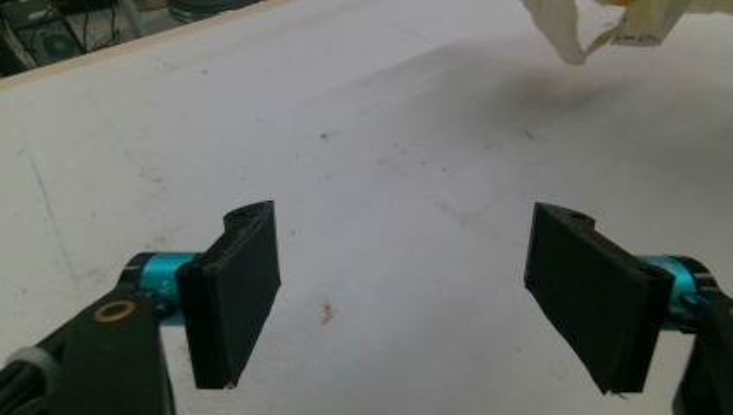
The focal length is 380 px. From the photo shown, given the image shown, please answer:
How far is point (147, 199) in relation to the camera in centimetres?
23.5

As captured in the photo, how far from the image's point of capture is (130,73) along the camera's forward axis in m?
0.346

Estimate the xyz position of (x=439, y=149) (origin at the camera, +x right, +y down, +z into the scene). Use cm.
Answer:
(5.1, -4.0, 26.1)

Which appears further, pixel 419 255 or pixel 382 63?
pixel 382 63

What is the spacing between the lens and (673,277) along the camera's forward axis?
0.067 meters

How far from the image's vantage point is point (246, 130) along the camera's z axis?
0.921 feet

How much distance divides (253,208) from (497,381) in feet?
0.414

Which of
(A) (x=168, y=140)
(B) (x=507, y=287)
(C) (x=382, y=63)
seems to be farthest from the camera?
(C) (x=382, y=63)

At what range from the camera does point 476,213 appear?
22.0 cm

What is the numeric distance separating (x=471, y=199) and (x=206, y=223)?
15.8cm

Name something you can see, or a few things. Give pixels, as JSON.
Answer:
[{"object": "cloth", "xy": [571, 33]}]

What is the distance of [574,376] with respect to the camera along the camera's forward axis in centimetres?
15.8

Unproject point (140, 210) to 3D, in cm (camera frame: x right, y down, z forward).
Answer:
(-13.9, 0.1, 22.9)

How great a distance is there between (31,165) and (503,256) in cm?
31.8

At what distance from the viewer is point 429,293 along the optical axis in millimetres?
187

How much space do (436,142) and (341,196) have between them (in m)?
0.083

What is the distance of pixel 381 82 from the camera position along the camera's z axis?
1.060 ft

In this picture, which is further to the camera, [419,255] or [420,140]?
[420,140]
